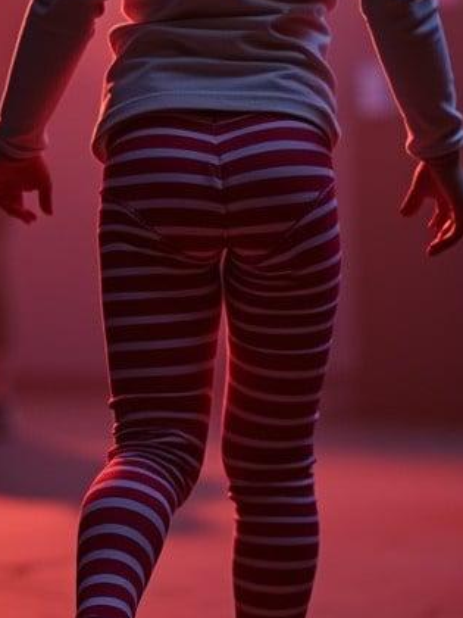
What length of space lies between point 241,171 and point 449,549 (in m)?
1.79

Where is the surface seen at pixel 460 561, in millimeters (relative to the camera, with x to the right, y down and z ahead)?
(389, 426, 3565)

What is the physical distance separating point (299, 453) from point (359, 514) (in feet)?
6.62

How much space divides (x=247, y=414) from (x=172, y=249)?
19 centimetres

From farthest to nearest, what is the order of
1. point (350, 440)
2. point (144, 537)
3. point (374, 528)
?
point (350, 440) → point (374, 528) → point (144, 537)

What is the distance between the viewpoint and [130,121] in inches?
81.3

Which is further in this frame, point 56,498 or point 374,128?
point 374,128

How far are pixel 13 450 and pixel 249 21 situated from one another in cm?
335

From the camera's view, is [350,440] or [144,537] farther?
[350,440]

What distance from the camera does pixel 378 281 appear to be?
6221mm

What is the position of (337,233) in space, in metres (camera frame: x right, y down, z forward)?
(0.11, -0.08, 2.12)

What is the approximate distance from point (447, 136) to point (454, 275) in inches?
157

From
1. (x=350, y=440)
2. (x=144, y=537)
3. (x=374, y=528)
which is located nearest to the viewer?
(x=144, y=537)

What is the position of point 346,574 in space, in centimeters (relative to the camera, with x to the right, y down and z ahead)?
(19, 43, 342)

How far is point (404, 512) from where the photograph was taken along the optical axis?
4.17m

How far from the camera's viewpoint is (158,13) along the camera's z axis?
2072 millimetres

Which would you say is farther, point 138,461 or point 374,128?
point 374,128

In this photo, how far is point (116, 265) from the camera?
2.07m

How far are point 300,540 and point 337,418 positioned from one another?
3.95 meters

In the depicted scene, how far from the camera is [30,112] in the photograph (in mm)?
2096

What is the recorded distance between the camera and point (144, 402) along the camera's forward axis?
2094mm

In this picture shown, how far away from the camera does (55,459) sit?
510 cm

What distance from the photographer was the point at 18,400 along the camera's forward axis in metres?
6.84
